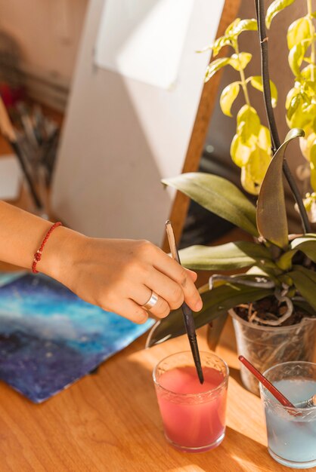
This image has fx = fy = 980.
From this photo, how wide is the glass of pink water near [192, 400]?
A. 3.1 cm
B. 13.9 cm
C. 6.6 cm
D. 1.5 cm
C
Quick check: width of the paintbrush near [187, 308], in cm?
0.7 cm
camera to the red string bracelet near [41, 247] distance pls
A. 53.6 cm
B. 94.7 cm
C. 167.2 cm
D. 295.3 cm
B
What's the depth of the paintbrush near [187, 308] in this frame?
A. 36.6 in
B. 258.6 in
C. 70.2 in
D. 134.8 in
A
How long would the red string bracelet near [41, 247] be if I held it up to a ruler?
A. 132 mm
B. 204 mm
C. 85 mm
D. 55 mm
D
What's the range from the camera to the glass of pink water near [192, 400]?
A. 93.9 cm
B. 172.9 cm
A
